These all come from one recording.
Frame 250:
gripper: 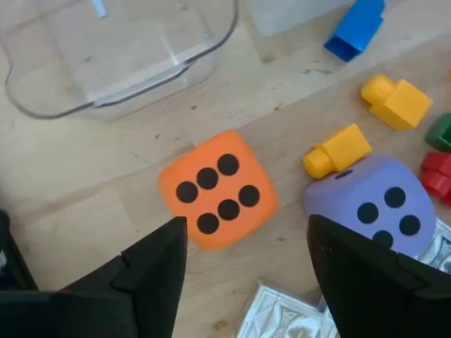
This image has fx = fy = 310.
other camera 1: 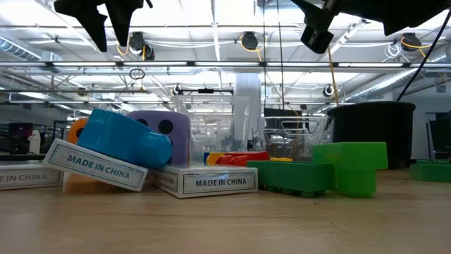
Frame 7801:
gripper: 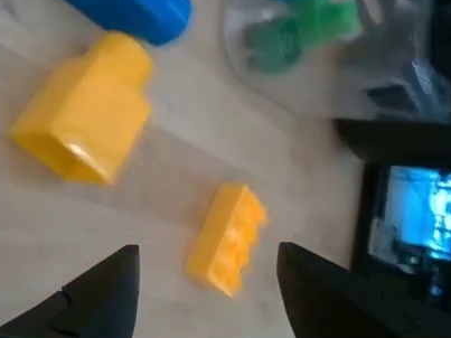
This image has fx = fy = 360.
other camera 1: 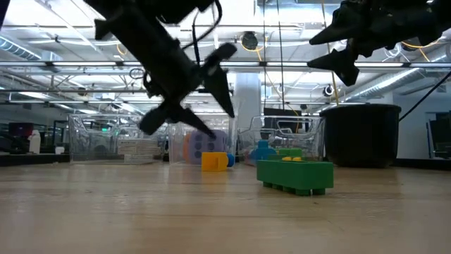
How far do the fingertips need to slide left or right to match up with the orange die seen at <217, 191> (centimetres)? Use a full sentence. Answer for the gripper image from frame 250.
The TCP must translate sideways to align with the orange die seen at <217, 191>, by 1.1cm to the left.

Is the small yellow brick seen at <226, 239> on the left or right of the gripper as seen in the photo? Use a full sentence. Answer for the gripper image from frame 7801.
Compared with the jaws, the small yellow brick seen at <226, 239> is off to the right.

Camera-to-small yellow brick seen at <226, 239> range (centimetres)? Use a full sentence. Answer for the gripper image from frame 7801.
The z-distance from the camera to the small yellow brick seen at <226, 239> is 21.5cm.

